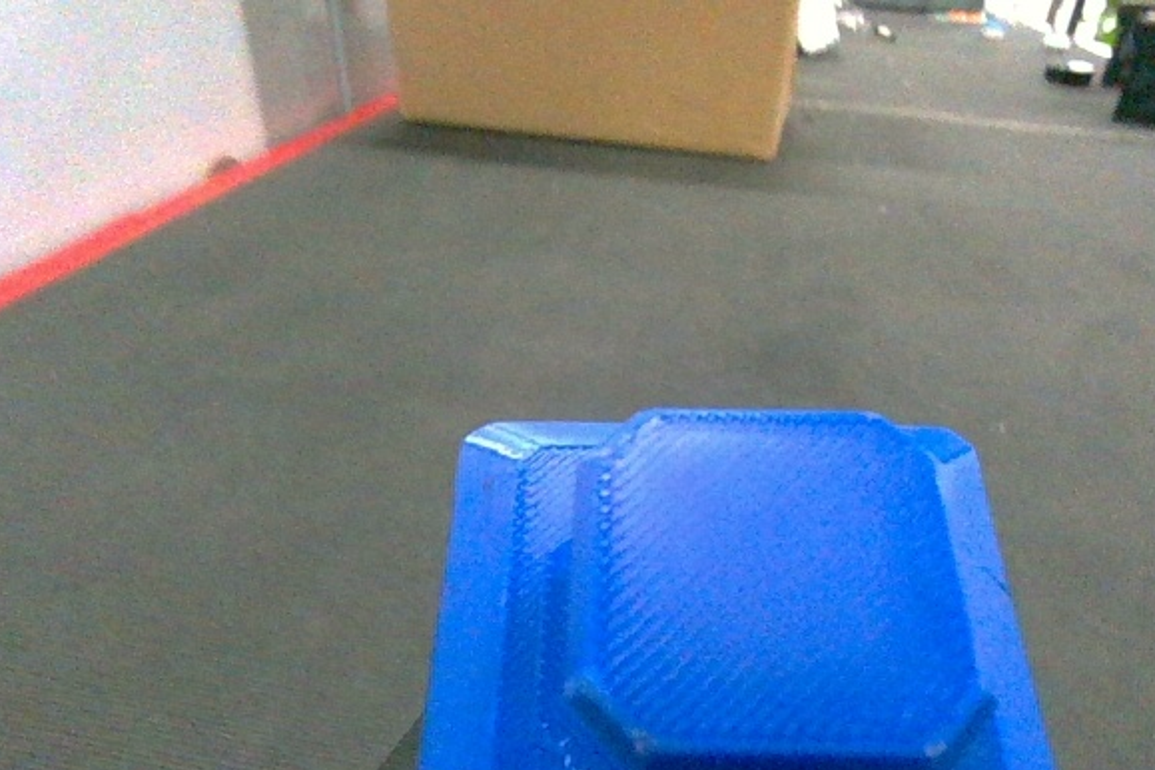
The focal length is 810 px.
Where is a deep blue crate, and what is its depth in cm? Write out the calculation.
Position in the image: (733, 719)
Opposite edges: (431, 684), (1030, 684)
Span in the image = 1030 - 431 = 599 px
Actual span ≈ 4.7 cm
Distance from the camera = focal length * actual span / span in the image = 810 * 4.7 / 599 = 6.4 cm
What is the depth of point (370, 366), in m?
0.51
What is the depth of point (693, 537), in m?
0.07
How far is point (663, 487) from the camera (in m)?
0.07
